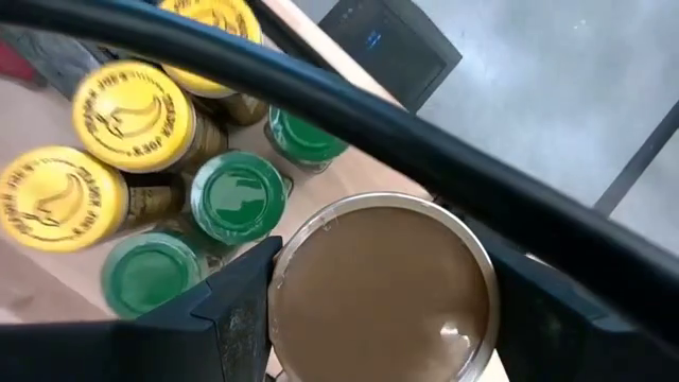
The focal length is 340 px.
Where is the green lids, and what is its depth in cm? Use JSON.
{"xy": [234, 197], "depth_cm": 16.3}
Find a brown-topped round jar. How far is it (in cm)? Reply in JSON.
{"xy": [382, 287], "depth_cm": 8.8}
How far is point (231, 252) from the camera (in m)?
0.213
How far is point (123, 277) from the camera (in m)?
0.158
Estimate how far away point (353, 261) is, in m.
0.088
